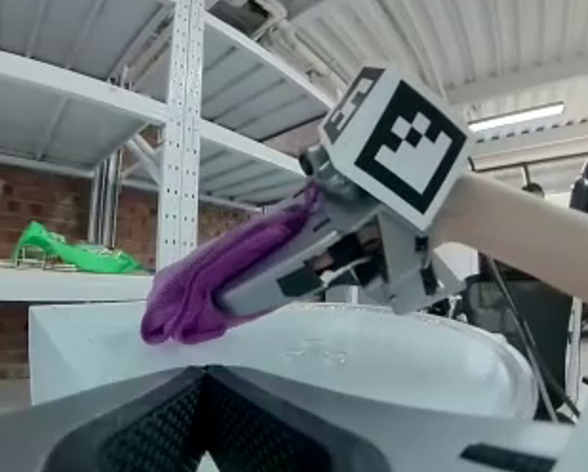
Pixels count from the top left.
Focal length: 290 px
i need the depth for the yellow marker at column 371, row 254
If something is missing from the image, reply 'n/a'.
n/a

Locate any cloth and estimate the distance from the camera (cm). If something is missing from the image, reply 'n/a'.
column 212, row 290, 19.5 cm

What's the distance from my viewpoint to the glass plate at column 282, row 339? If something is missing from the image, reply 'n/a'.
n/a

